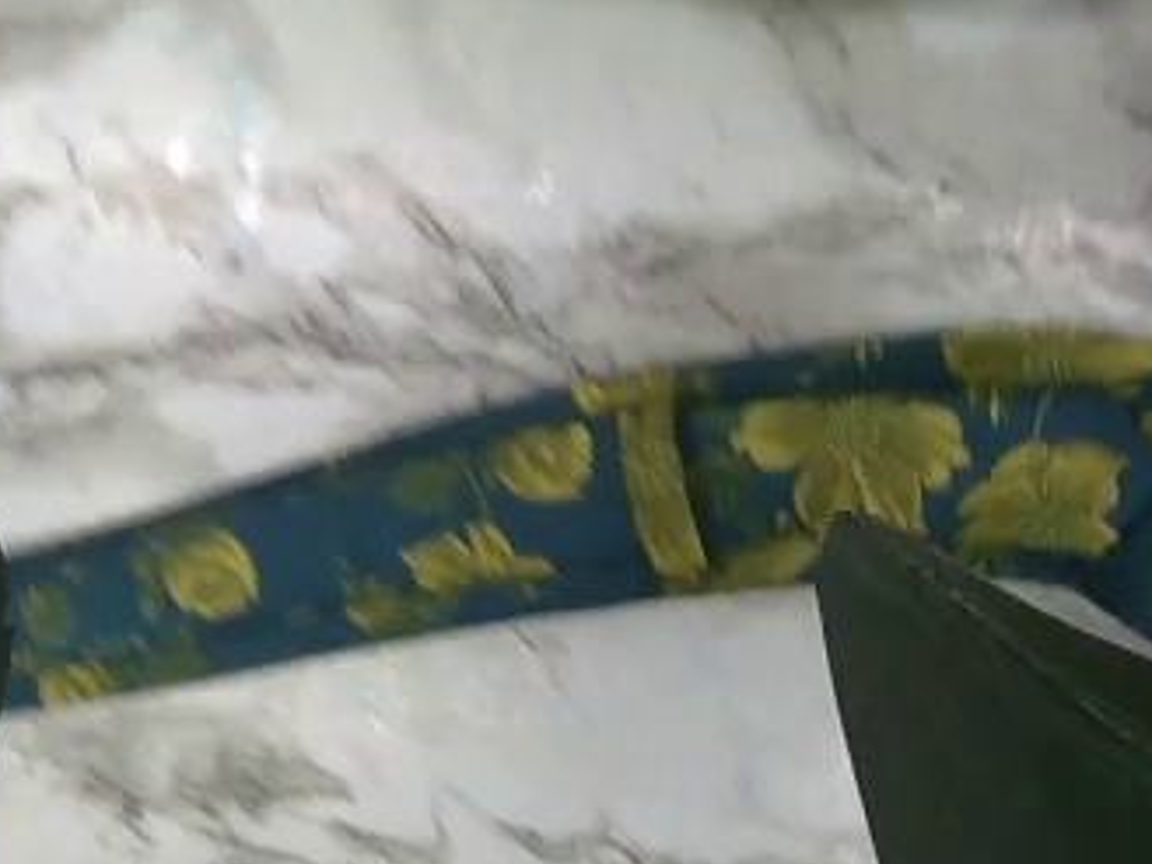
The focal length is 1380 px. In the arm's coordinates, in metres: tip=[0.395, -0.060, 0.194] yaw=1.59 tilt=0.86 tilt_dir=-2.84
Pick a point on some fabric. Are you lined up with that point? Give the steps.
Fabric: at (1108, 466)
Going straight down, the gripper lands at: (673, 408)
Error right in the picture ≈ 0.091 m
Error up in the picture ≈ -0.010 m
Picture right, in the arm's axes = (cos(yaw), sin(yaw)) = (cos(1.59), sin(1.59)) = (-0.019, 1.000)
Picture up, in the arm's axes = (-sin(yaw), cos(yaw)) = (-1.000, -0.019)
Move = error right × picture right + error up × picture up = 0.091 × (-0.019, 1.000) + (-0.010) × (-1.000, -0.019) = (0.008, 0.091) m
Target = tip + move = (0.395, -0.060) + (0.008, 0.091) = (0.403, 0.031) m
Length of the move = √(0.008² + 0.091²) = 0.091 m
Lined up (within 0.02 m)? 0.091 ≥ 0.02, so no
